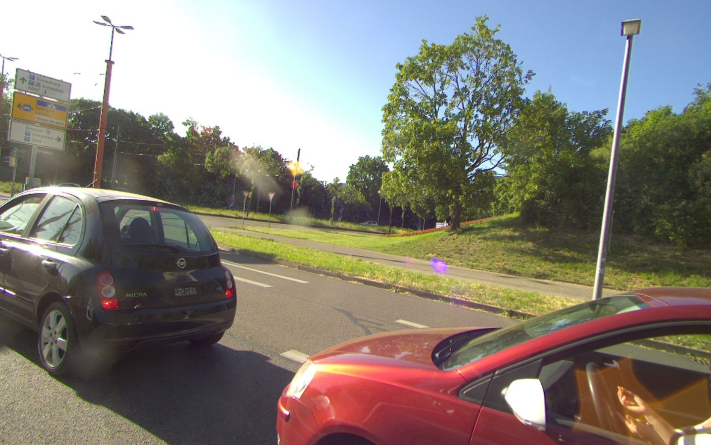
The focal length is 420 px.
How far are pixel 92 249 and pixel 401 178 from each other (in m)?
18.8

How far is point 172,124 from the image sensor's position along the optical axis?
73.9 meters

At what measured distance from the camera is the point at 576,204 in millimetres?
19763

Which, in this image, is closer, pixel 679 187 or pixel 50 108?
pixel 679 187

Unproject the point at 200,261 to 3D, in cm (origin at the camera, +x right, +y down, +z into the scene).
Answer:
(-151, 36, 407)

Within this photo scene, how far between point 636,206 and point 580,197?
229cm

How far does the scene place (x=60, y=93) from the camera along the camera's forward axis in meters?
20.4

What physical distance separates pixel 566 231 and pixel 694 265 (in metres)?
5.39

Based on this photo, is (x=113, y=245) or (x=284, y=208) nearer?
(x=113, y=245)

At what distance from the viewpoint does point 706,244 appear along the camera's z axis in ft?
54.7

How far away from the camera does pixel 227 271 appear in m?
4.53

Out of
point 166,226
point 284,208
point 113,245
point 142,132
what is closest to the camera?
point 113,245

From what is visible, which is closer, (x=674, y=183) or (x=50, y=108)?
(x=674, y=183)

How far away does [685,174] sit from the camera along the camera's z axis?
18627mm

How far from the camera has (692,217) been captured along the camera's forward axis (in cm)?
1716

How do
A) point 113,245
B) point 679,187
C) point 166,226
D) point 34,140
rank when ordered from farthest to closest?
point 34,140 → point 679,187 → point 166,226 → point 113,245

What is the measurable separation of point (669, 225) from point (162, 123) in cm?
7547

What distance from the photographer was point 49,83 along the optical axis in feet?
65.8

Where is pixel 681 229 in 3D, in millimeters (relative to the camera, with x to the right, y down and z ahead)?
(12874, 278, 16860)

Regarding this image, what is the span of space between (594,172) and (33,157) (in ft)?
228

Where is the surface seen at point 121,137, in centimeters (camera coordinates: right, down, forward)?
(-3444, -1202, 6166)

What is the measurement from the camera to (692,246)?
1693cm

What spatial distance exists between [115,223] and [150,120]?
7850 cm
